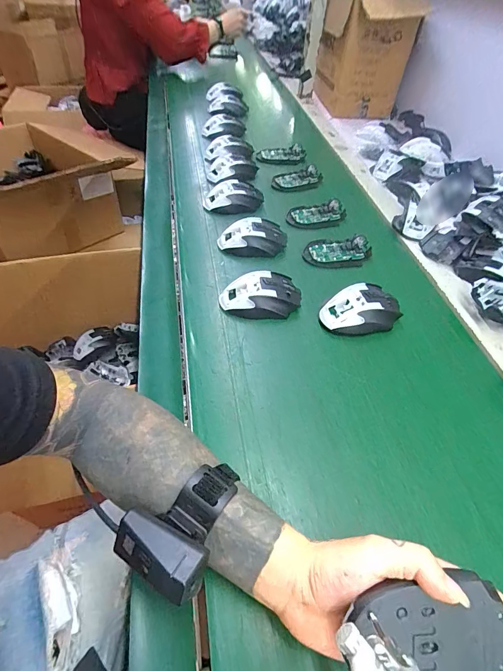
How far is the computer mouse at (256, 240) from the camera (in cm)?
60.6
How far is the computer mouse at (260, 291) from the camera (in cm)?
51.7
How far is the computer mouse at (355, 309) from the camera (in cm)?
50.4
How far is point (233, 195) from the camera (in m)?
0.673
